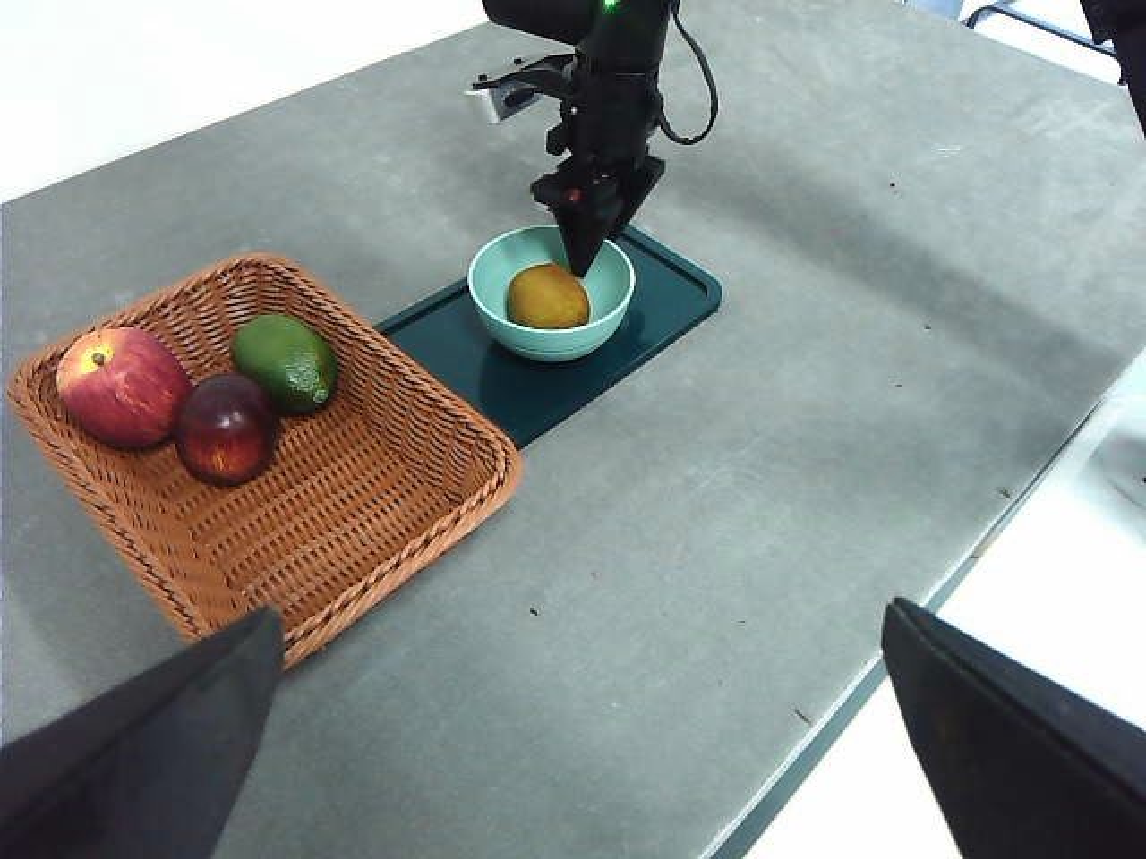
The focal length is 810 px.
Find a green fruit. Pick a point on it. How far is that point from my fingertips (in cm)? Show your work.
Where the fingertips would meet: at (593, 625), depth ≈ 12.3 cm
Green fruit: at (276, 349), depth ≈ 52.5 cm
Forward = object depth − fingertip depth = 52.5 − 12.3 = 40.2 cm
Right of the fingertips ≈ -20.1 cm
Down from the fingertips ≈ -8.1 cm
Total distance = √(forward² + right² + down²) = √(40.2² + (-20.1)² + (-8.1)²) = 45.7 cm
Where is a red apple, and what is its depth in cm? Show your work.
Position in the image: (120, 383)
Opposite edges: (77, 341), (169, 433)
Size in the image = √((169 − 77)² + (433 − 341)²) = 130 px
Real size ≈ 7.7 cm
Depth = focal length × real size / size in the image = 810 × 7.7 / 130 = 48.0 cm
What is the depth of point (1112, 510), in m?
0.54
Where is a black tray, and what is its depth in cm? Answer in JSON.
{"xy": [527, 398], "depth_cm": 58.7}
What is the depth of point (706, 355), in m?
0.62
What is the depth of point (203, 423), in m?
0.48
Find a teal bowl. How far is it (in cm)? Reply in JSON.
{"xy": [530, 246], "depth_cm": 63.2}
